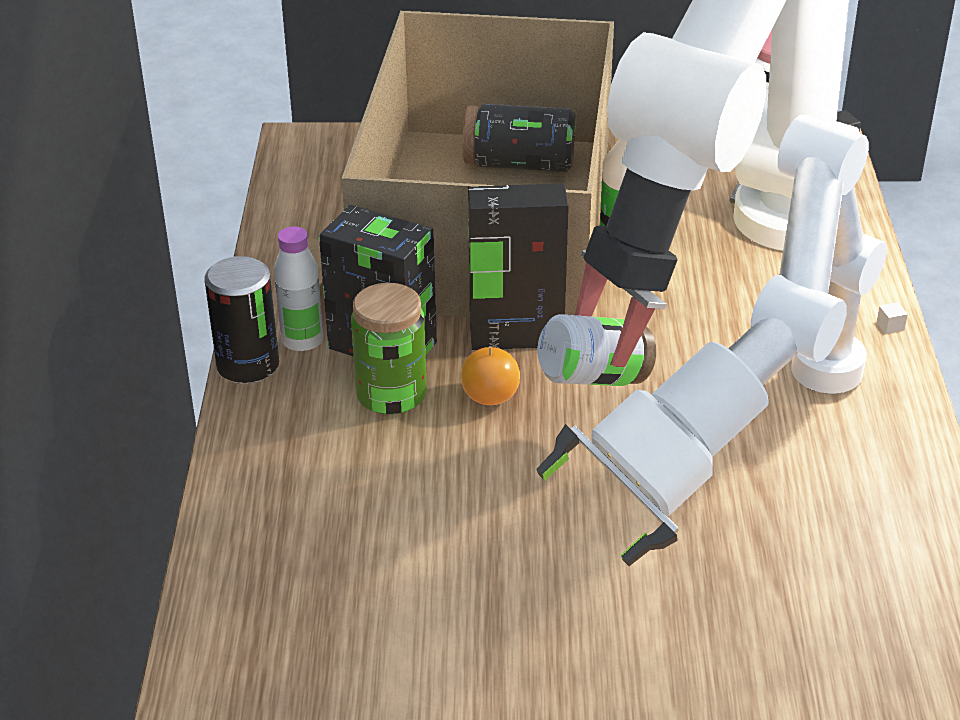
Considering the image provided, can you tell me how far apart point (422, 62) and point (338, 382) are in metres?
0.513

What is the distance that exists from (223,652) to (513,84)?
0.895m

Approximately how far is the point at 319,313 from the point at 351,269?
0.093 m

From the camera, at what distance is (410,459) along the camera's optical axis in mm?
1623

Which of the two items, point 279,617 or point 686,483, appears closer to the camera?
point 686,483

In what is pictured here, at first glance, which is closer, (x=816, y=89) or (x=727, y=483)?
(x=727, y=483)

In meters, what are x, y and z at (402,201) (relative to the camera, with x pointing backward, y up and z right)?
(-1.719, 0.166, -0.081)

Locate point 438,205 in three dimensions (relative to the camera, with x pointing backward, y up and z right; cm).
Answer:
(-171.6, 16.1, -4.3)

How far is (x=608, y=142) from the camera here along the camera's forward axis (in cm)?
208.6

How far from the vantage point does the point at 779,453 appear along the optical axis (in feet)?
5.336

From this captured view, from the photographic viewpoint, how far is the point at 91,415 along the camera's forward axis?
1.836m

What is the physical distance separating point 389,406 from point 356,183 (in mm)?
239

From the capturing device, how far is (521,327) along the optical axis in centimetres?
174.1

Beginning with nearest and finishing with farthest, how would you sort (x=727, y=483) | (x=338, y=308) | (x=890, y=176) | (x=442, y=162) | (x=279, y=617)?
(x=279, y=617), (x=727, y=483), (x=338, y=308), (x=442, y=162), (x=890, y=176)

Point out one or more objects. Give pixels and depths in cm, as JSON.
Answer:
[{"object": "jar", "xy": [389, 348], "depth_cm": 161.5}]

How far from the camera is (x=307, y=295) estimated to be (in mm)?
1717

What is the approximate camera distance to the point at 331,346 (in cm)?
175.6

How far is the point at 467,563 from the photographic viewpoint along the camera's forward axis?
4.962 feet
